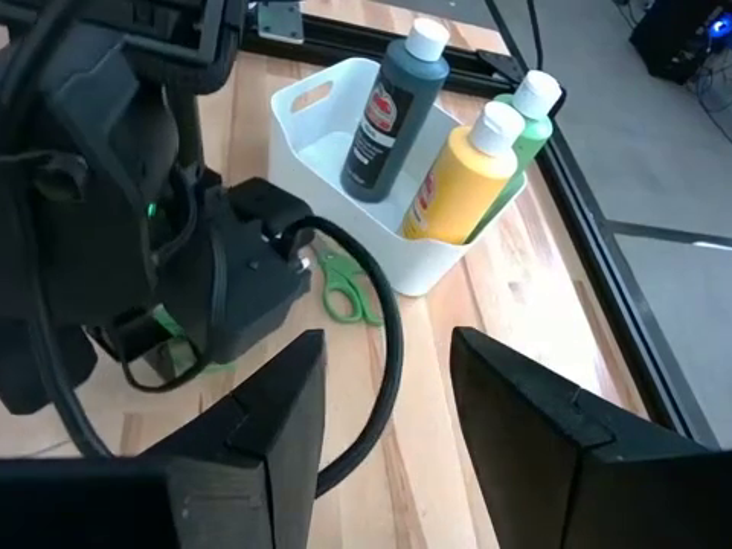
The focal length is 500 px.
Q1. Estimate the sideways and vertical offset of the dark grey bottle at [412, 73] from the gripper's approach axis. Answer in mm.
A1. right by 33mm and up by 65mm

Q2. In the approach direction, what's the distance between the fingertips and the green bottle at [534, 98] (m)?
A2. 0.267m

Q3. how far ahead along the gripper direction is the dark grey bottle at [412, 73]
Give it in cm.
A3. 28.9cm

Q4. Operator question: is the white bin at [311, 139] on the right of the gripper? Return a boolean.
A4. false

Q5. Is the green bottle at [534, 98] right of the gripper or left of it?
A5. right

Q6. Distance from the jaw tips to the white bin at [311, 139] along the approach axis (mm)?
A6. 394mm

